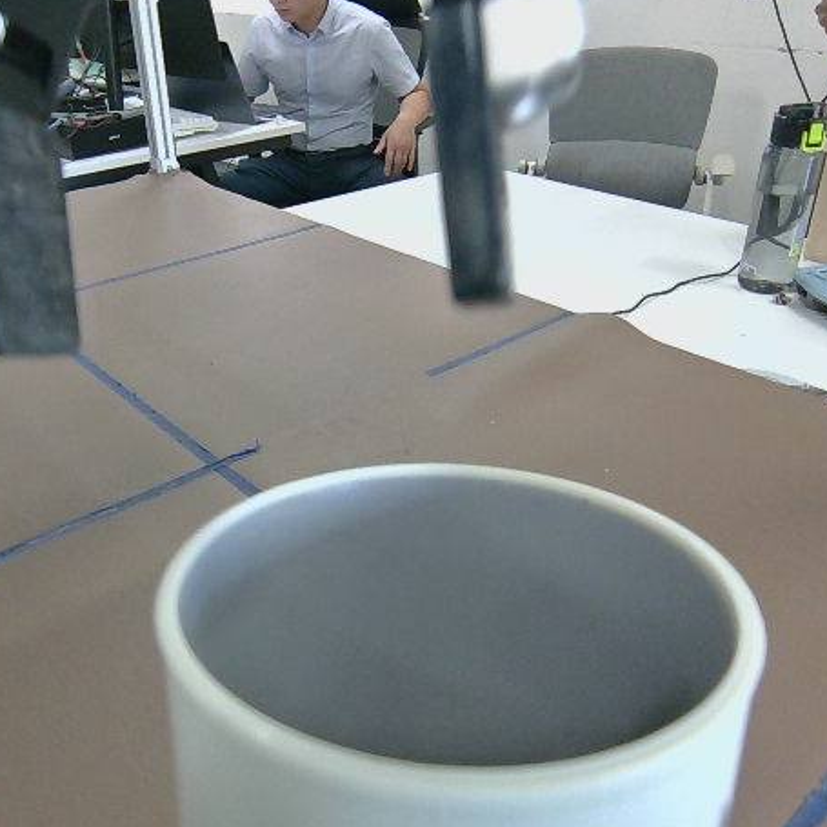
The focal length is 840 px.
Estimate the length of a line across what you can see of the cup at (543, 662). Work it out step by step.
Physical size ≈ 8.3 cm
Edges: (164, 662), (762, 662)
Size in pixels = 762 - 164 = 598 px
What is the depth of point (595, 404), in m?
0.659
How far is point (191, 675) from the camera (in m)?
0.101
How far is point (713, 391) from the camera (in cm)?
67.0
